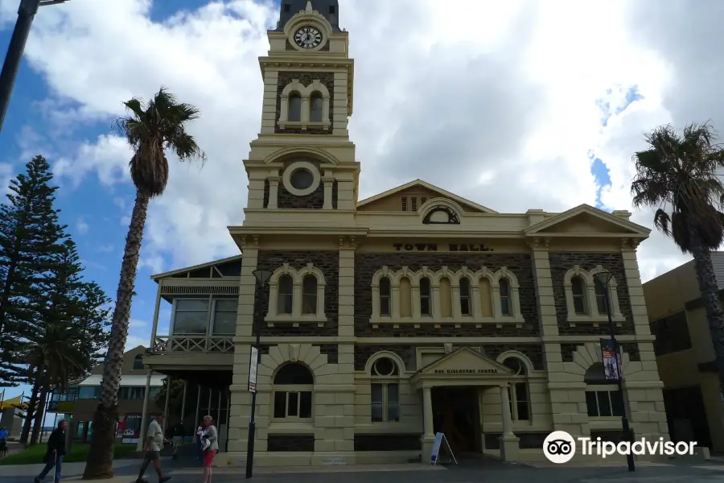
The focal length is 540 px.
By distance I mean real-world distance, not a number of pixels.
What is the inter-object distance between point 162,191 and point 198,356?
8171mm

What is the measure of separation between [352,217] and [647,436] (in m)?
13.6

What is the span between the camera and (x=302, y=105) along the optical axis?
24.2 metres

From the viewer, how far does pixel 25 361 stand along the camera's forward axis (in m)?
32.7

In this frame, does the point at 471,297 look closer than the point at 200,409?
Yes

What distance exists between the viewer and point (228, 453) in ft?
60.5

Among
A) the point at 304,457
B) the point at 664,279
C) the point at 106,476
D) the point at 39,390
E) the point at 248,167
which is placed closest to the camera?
the point at 106,476

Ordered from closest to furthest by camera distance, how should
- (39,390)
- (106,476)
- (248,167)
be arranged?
(106,476), (248,167), (39,390)

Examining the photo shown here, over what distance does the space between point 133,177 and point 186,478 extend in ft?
30.2

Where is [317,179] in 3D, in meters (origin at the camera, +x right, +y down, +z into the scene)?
(-1.87, -2.61, 22.64)

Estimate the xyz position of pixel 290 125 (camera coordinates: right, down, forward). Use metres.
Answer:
(-3.12, -5.10, 23.72)

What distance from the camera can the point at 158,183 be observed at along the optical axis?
17.2m

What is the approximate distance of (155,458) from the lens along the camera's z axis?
13156mm

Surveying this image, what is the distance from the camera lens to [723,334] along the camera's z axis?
62.1 ft

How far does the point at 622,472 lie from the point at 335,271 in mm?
11578

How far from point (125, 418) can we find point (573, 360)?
40.9 meters

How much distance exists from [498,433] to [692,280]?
1234 cm

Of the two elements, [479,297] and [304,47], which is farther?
[304,47]

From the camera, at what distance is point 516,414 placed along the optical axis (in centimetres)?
2025

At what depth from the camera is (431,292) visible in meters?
21.3

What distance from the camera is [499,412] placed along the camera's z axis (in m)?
19.9

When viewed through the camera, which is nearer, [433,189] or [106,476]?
[106,476]

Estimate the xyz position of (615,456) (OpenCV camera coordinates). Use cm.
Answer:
(905, 767, 1928)
